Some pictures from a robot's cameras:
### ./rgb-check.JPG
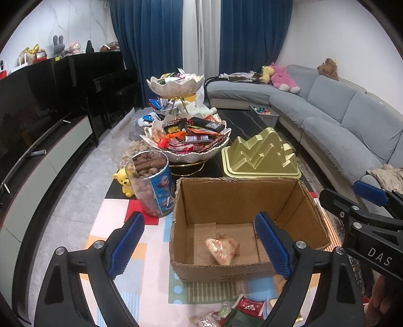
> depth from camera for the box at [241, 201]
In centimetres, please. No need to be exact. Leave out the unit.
30
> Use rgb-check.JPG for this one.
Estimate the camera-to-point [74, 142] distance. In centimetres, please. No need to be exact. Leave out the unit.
105
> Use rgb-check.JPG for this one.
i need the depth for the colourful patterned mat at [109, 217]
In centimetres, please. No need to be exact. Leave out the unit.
36
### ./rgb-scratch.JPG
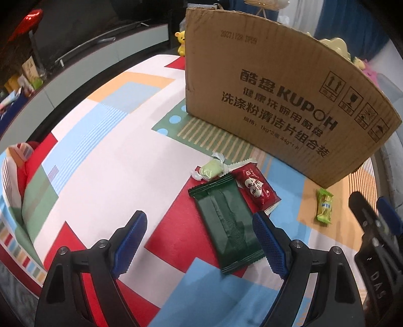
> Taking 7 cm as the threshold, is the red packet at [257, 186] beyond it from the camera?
yes
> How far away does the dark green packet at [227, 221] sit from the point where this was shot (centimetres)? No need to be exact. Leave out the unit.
14
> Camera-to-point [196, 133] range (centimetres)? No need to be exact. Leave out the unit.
20
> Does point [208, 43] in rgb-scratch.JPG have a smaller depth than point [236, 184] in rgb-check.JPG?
yes
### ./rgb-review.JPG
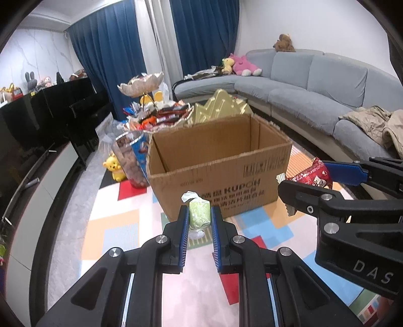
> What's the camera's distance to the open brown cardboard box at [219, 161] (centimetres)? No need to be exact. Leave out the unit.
21
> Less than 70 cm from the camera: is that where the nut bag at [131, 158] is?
yes
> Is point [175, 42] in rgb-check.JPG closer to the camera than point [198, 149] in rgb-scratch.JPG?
no
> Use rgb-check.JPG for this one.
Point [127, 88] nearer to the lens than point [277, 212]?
no
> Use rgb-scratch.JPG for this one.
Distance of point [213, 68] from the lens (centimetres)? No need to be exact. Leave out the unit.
13
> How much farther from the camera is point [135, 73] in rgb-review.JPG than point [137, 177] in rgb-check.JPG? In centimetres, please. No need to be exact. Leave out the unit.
161
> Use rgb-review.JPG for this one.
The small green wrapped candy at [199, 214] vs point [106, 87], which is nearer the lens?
small green wrapped candy at [199, 214]
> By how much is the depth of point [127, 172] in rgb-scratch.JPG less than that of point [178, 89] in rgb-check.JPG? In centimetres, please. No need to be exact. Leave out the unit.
25
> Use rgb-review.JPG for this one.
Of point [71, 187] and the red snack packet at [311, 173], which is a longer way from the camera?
point [71, 187]
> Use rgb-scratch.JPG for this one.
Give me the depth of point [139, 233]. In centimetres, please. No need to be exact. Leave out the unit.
10
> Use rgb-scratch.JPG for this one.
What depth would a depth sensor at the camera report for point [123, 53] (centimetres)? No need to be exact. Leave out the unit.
89
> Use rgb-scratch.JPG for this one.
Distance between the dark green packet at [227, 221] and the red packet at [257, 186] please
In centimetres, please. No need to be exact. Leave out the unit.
5
